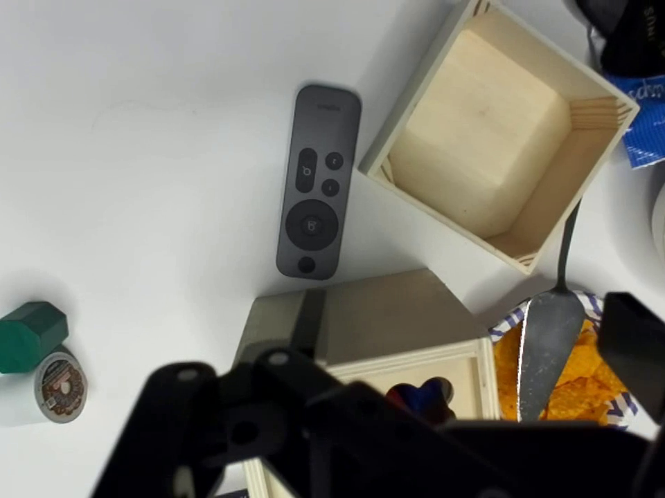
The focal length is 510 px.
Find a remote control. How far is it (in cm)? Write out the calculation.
Location: (321, 182)
Edge pixels: (305, 279), (331, 85)
Apparent size = sqrt((331 - 305)^2 + (279 - 85)^2) = 196 px
Actual size: about 14.2 cm
Depth = focal length * actual size / apparent size = 510 * 14.2 / 196 = 36.9 cm
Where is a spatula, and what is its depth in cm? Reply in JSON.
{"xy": [550, 332], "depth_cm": 38.2}
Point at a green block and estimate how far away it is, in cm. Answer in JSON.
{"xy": [21, 339], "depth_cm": 33.5}
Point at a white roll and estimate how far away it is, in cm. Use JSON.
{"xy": [32, 398], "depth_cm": 33.8}
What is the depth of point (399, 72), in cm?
36.4
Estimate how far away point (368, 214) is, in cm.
38.6
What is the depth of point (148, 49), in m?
0.343
